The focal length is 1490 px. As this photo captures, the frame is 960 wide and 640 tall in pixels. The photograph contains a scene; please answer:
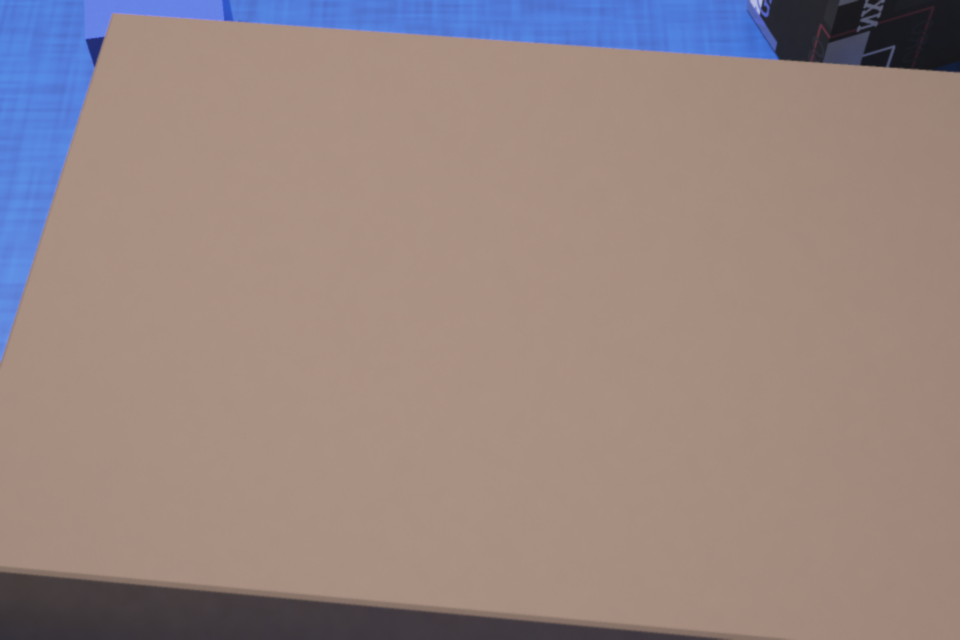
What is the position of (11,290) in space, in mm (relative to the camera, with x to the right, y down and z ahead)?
(-118, -7, 375)

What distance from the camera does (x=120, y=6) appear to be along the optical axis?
381 mm

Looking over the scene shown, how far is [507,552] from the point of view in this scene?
283 millimetres

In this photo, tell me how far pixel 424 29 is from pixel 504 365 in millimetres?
150

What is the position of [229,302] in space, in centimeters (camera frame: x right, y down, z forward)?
(-5.3, -0.4, 31.4)

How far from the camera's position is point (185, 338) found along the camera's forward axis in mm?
310

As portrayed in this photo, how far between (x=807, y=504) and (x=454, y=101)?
0.406 ft

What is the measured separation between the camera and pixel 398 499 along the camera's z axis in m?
0.289

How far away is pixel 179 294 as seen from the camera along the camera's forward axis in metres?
0.316

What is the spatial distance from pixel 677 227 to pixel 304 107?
9.0cm

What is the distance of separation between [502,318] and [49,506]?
3.86 inches

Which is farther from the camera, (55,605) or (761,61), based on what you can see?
(761,61)

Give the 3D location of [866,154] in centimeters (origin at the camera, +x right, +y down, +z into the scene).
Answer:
(8.7, -3.7, 33.5)

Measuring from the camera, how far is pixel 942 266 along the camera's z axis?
31.9 centimetres

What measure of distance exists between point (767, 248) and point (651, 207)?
0.027 metres

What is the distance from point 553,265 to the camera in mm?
319

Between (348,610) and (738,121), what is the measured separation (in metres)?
0.143

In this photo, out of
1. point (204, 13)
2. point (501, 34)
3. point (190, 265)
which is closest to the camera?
point (190, 265)

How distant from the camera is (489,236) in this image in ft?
1.061

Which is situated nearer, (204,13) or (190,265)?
(190,265)

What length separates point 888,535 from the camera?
28.5 cm

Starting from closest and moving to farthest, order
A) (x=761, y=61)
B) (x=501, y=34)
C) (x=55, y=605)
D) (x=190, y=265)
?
(x=55, y=605) < (x=190, y=265) < (x=761, y=61) < (x=501, y=34)

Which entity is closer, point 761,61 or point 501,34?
point 761,61
